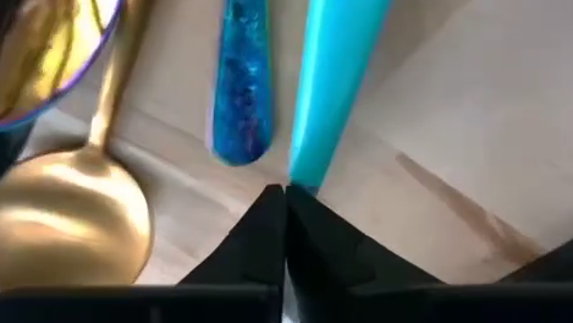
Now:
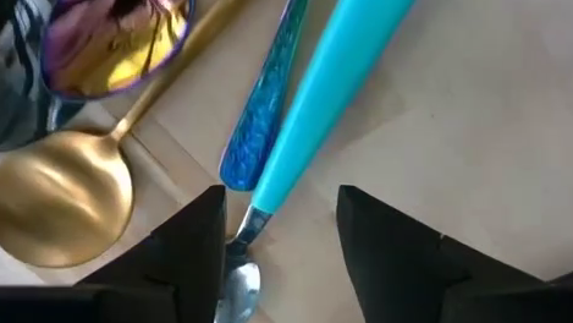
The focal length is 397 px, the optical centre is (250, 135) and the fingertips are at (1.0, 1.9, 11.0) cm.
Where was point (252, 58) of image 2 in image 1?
out of view
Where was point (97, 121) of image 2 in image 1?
[65, 134]
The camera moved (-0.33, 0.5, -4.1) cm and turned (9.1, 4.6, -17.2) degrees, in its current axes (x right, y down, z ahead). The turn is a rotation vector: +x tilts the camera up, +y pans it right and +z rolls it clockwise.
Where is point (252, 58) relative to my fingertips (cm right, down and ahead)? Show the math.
In image 1: out of view, so can't triangulate
Depth ≈ 13.3 cm
Right of the camera = (x − centre x) × depth ÷ focal length = (252 − 250) × 13.3 ÷ 397 = 0.1 cm
Down from the camera = (y − centre y) × depth ÷ focal length = (58 − 135) × 13.3 ÷ 397 = -2.6 cm
Offset = (right, down, depth) − fingertips = (0.1, -2.6, 13.3) − (1.0, 1.9, 11.0) = (-0.9, -4.5, 2.3) cm
If I closed now, would that point be between the fingertips? no
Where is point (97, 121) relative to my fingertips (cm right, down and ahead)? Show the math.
In image 1: (65, 134)
Lens distortion: small
With the camera's turn undone = (65, 134) rotated by (-9.1, -4.6, 17.2) degrees = (24, 136)
Disparity in x = 24 − 97 = -73 px
Pixels from centre = 24 − 250 = -226 px
Depth = (focal length × move right − pixels from centre × move ahead) ÷ disparity = (397 × (-0.33) − (-226) × (-4.1)) ÷ (-73) = (-131.01 − 926.6) ÷ (-73) = -1057.61 ÷ (-73) = 14.5 cm
Right of the camera = (x − centre x) × depth ÷ focal length = (97 − 250) × 14.5 ÷ 397 = -5.6 cm
Down from the camera = (y − centre y) × depth ÷ focal length = (121 − 135) × 14.5 ÷ 397 = -0.5 cm
Offset = (right, down, depth) − fingertips = (-5.6, -0.5, 14.5) − (1.0, 1.9, 11.0) = (-6.6, -2.4, 3.5) cm
If I closed now, would that point be between the fingertips? no
